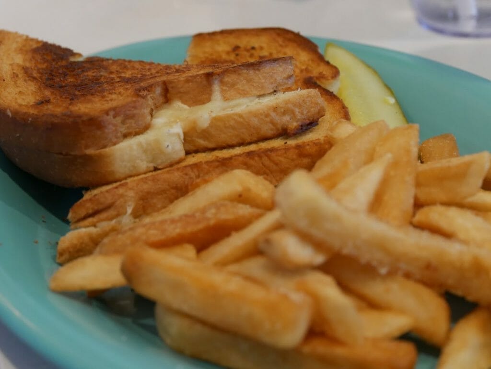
depth reading for the toasted bread slice near 171,143 = 306 mm.
depth reading for the pickle spear = 381 mm.
depth reading for the surface at 227,186 = 264 mm.
depth reading for the french fry near 218,297 = 227 mm.
depth reading for the surface at 476,33 = 507 mm.
depth reading for the surface at 485,287 = 239 mm.
camera range to the surface at 292,253 = 229 mm.
